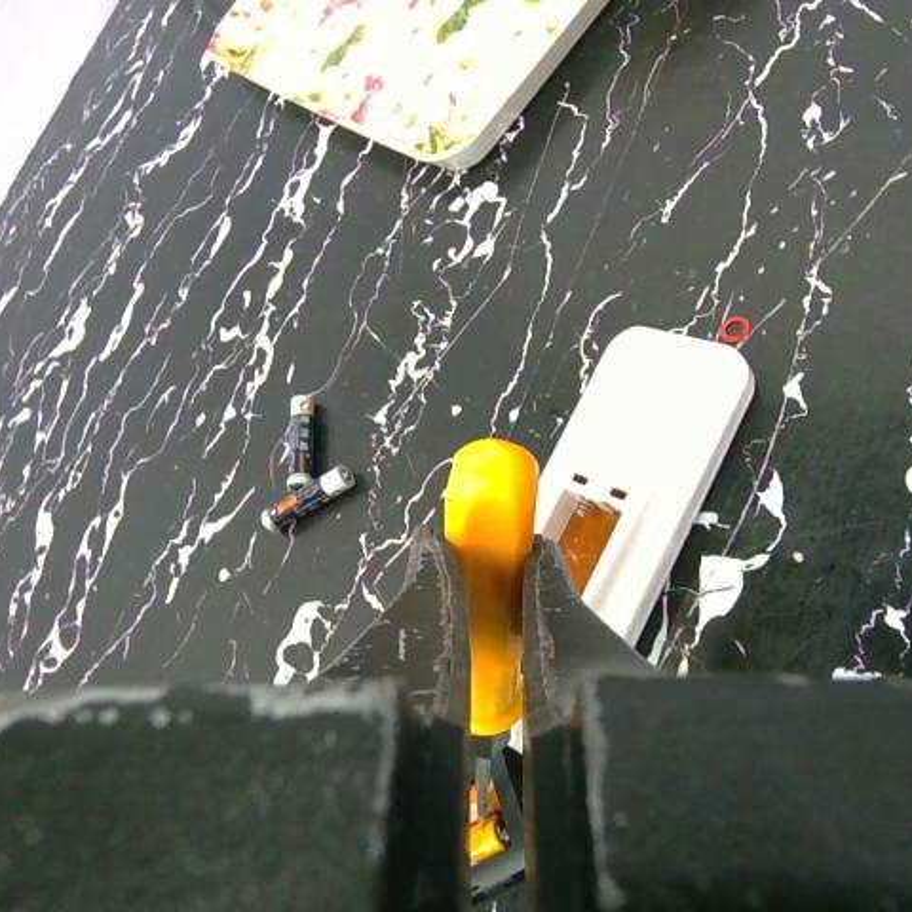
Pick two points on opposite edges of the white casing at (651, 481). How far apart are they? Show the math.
Actual size ≈ 4.8 cm
Edges: (561, 439), (701, 504)
Apparent size = √((701 - 561)² + (504 - 439)²) = 154 px
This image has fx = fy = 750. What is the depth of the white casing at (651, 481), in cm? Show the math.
Depth = focal length · actual size / apparent size = 750 · 4.8 / 154 = 23.4 cm
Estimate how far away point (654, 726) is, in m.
0.040
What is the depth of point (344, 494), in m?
0.298
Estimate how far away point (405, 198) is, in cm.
34.8
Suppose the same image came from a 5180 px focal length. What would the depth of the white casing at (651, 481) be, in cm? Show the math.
Depth = focal length · actual size / apparent size = 5180 · 4.8 / 154 = 161.5 cm
